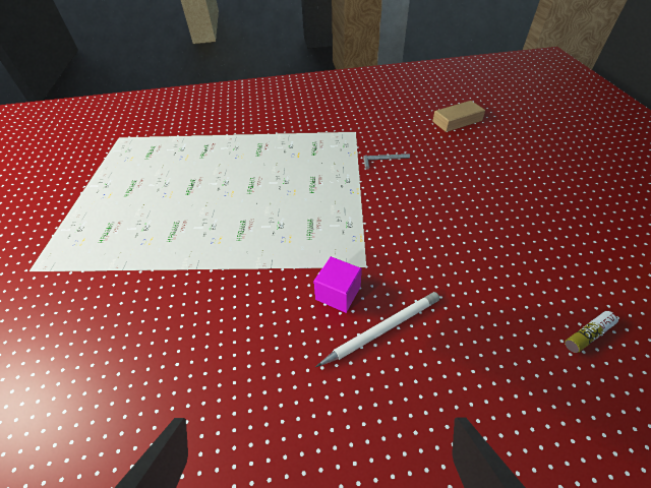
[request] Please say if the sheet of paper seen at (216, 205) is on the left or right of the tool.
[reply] left
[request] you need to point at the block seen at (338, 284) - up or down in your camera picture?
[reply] up
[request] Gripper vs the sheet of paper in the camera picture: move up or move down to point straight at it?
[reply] up
